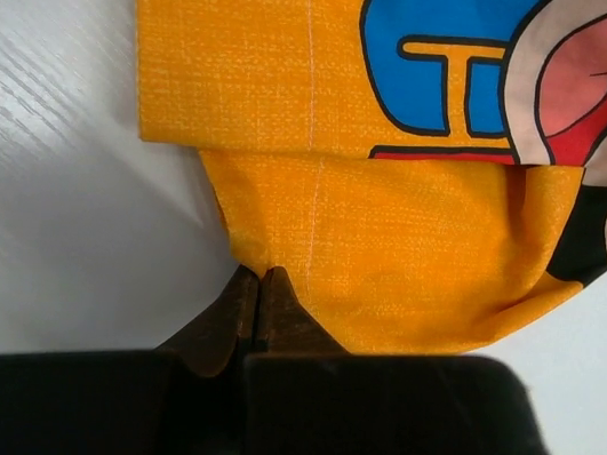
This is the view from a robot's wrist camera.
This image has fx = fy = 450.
(1) From where the camera is, is the point at [226, 32] the more distant one compared to the point at [570, 9]?
Solution: No.
(2) How far off is the point at [553, 431] from the point at [226, 32]?
Solution: Roughly 233 millimetres.
(3) Nearer to camera: the point at [472, 122], or the point at [175, 52]?
Solution: The point at [175, 52].
(4) How far are the point at [472, 122] and the point at [159, 69] from each other?
Solution: Roughly 104 millimetres.
(5) I'd like the distance from the camera to the point at [159, 69].
Solution: Roughly 113 millimetres.
